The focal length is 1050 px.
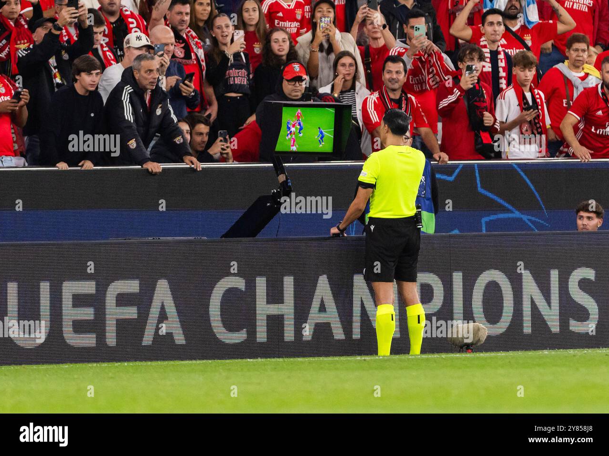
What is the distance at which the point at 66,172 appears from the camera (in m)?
9.41

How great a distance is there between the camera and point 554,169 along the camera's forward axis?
1015 cm

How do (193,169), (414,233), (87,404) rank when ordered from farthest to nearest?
(193,169)
(414,233)
(87,404)

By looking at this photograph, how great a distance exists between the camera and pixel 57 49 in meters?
10.2

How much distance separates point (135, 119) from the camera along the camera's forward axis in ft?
31.5

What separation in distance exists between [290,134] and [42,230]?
248cm

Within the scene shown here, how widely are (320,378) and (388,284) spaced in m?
1.28

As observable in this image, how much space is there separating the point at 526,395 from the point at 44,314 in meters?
3.77

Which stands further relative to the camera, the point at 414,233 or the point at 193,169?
the point at 193,169

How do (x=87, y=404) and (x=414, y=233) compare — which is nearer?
(x=87, y=404)

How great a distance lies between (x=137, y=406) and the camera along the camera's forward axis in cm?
625

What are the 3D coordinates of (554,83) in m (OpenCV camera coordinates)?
(2.83, -1.64, 11.88)

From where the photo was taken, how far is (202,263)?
8283 mm

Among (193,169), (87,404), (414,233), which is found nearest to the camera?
(87,404)

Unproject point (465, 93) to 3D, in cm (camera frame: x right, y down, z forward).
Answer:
(166, -139, 1081)

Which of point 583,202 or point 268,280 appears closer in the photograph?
point 268,280

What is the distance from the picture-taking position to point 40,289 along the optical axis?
8.11 metres

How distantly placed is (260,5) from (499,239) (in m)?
4.81

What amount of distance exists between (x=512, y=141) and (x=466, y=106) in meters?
0.61

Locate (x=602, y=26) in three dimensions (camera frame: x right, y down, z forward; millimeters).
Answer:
(4052, -2748, 14259)

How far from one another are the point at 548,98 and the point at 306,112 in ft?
13.7

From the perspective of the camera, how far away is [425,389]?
21.7 feet

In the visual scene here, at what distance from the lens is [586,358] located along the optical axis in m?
7.61
